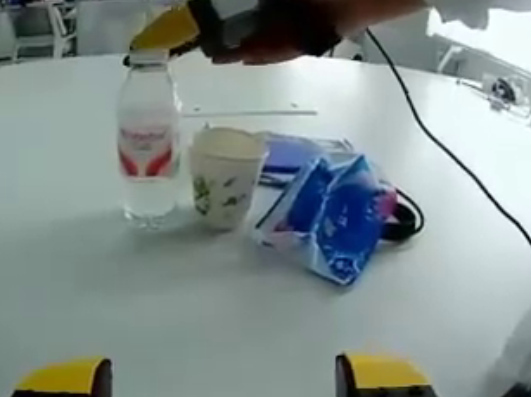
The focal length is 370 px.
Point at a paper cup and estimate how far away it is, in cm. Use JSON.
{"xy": [225, 176], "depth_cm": 31.5}
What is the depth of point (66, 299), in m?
0.26
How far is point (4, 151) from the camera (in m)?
0.46
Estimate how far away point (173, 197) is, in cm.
33.2
